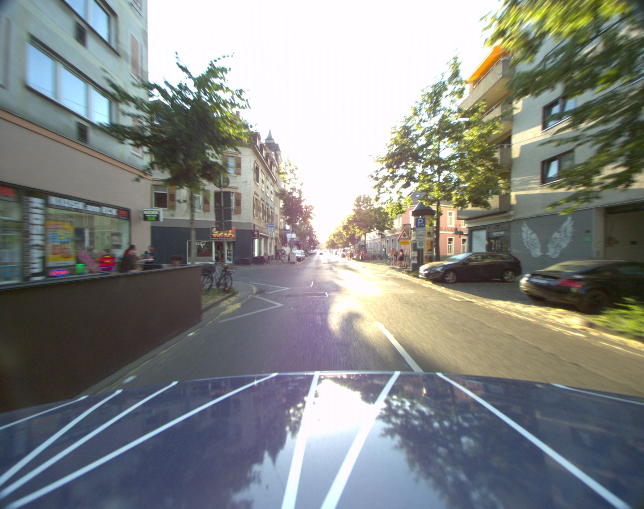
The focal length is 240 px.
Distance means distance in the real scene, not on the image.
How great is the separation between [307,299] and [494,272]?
9.15m

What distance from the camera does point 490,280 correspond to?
1124 centimetres

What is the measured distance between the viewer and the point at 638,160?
223 inches

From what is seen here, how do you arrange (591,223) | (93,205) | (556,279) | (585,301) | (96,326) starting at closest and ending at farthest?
(96,326)
(585,301)
(556,279)
(93,205)
(591,223)

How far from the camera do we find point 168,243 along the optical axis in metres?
20.8

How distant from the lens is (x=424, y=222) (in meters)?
13.9

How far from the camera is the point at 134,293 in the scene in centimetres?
334

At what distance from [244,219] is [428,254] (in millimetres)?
17035

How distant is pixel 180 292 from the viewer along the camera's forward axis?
440 centimetres

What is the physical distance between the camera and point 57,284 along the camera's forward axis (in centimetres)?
612

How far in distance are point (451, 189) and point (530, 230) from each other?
5730mm

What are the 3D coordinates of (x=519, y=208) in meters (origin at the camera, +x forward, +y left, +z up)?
(14.82, -12.16, 2.83)

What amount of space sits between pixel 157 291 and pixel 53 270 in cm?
498

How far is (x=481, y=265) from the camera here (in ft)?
36.9

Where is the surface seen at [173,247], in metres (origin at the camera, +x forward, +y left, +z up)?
(20.96, 13.39, 0.63)

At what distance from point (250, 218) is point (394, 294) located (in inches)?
724

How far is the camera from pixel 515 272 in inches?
446

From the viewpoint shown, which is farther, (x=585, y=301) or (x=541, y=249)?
(x=541, y=249)

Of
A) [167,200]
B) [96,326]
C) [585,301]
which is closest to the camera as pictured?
[96,326]

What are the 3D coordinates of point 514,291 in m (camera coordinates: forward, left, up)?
(9.72, -7.75, -1.50)

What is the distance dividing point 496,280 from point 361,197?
28.6m

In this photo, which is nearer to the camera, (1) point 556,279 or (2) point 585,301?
(2) point 585,301

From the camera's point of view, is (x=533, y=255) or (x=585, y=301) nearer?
(x=585, y=301)
